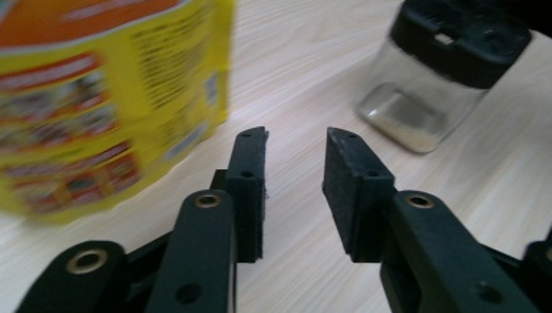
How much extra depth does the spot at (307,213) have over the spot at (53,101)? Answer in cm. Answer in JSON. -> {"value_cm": 8}
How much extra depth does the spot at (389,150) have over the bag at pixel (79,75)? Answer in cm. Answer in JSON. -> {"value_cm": 13}
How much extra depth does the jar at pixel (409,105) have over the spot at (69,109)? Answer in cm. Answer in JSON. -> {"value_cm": 10}
